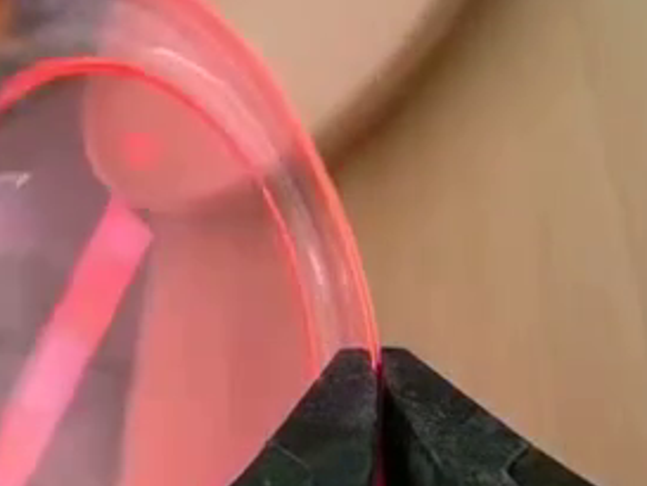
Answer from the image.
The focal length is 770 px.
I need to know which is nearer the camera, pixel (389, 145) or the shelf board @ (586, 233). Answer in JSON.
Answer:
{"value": "shelf board @ (586, 233)"}
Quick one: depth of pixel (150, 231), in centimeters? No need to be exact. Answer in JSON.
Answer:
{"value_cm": 13}
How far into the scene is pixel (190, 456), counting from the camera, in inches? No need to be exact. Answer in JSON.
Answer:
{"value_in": 5}
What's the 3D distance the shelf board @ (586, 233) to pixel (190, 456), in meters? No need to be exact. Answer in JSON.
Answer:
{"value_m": 0.10}
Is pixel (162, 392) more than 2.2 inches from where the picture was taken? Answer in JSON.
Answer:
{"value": true}
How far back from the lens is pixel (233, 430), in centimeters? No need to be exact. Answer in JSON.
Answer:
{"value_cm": 12}
